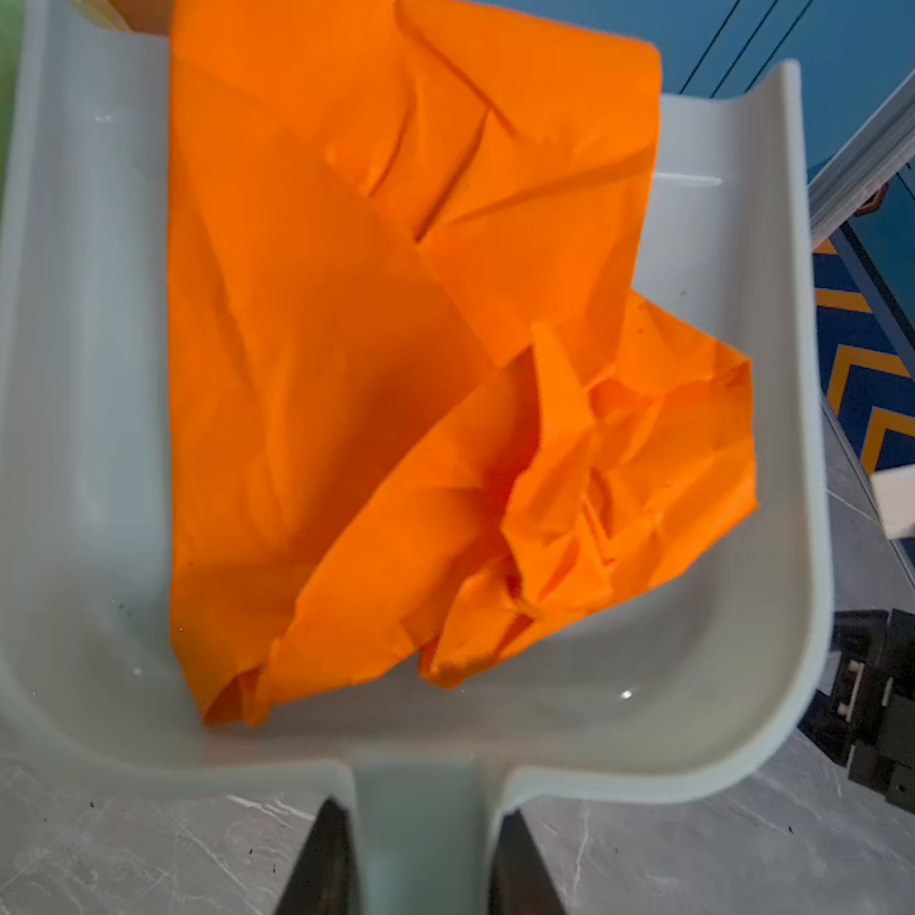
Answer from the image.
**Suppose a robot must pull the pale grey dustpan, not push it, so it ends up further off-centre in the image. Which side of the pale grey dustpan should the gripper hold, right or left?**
Left.

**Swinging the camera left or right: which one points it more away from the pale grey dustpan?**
Right.

